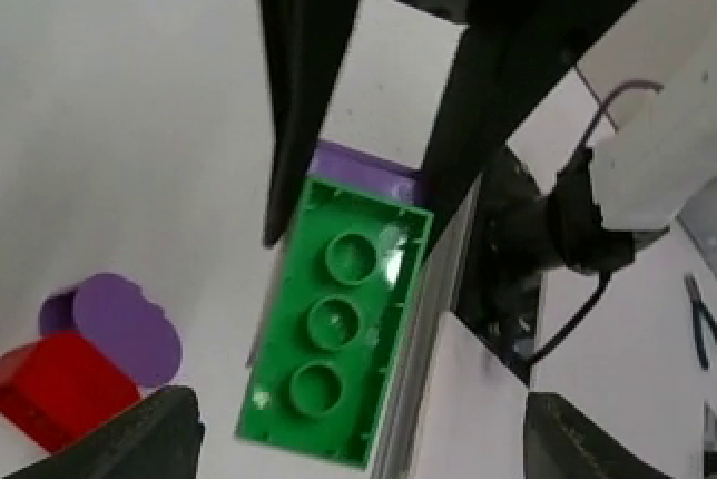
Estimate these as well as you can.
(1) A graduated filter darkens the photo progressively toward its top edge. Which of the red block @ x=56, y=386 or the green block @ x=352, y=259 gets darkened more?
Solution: The green block.
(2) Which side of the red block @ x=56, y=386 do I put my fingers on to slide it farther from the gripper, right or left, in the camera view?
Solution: Right.
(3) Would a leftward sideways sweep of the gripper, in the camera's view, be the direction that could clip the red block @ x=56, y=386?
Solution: Yes.
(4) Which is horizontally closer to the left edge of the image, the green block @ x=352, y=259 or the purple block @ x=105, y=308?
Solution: The purple block.
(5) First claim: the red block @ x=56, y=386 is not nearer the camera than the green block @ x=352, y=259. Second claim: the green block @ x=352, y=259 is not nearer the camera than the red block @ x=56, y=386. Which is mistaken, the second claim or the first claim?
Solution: The second claim.
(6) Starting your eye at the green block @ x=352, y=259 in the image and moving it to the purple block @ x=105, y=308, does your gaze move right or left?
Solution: Left.
